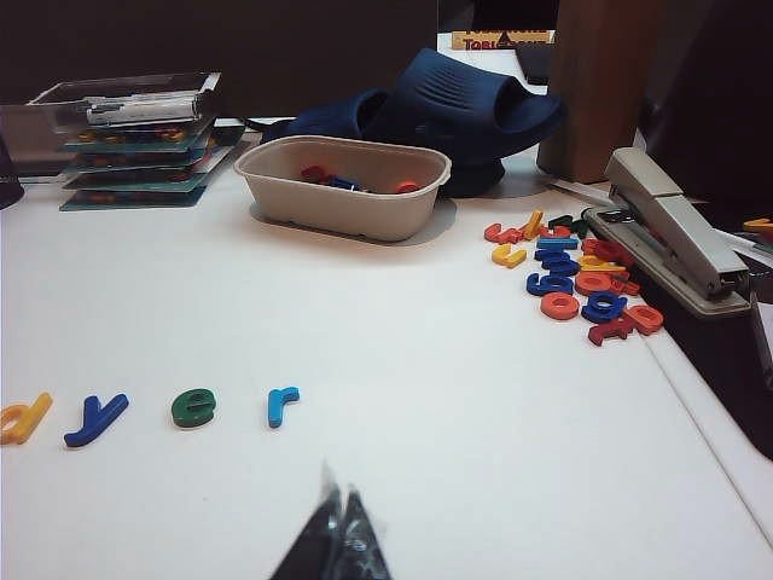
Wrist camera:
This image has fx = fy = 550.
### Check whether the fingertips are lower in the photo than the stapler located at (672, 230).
Yes.

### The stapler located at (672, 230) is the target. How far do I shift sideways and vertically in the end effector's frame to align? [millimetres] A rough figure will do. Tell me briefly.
Move 195 millimetres to the right and 83 millimetres down.

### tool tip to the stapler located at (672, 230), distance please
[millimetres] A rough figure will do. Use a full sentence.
Right now, the stapler located at (672, 230) is 358 millimetres from the gripper tips.

